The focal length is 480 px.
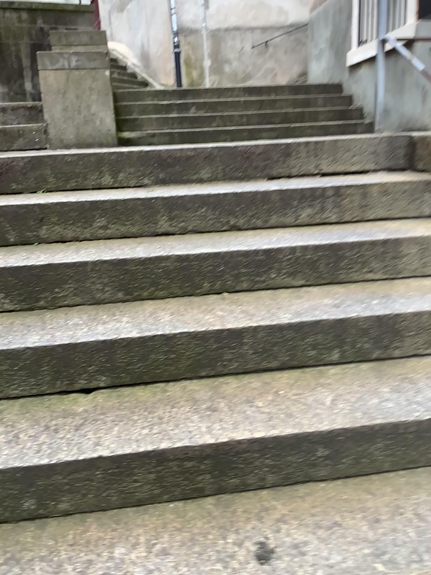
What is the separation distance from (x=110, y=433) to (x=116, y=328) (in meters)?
0.35

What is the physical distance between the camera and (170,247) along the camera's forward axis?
1.75 metres

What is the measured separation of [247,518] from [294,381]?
17.0 inches

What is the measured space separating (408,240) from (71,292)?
49.0 inches

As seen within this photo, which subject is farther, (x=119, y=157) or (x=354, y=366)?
(x=119, y=157)

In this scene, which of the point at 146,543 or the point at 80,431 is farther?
the point at 80,431

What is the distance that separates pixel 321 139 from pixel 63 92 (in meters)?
2.05

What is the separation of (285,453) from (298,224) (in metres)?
1.03

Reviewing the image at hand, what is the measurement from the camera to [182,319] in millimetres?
1522

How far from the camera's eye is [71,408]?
1.36 metres

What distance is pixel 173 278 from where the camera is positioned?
1725mm

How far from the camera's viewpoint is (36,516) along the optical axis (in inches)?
47.7

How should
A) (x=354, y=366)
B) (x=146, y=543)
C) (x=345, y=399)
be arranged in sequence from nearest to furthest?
1. (x=146, y=543)
2. (x=345, y=399)
3. (x=354, y=366)

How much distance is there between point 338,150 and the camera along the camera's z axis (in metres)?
2.31

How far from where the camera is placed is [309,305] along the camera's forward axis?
158 centimetres

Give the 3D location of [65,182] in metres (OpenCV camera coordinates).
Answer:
(-0.67, -0.45, 2.16)

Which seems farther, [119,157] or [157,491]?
[119,157]

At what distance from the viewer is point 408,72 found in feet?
14.2

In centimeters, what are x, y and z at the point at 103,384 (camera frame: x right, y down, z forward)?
(-34, 31, 147)

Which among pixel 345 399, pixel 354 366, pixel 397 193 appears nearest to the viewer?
pixel 345 399

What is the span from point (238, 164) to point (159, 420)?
1365 mm

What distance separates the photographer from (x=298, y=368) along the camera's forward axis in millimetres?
1535

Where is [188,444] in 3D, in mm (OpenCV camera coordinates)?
(-65, 408, 1199)
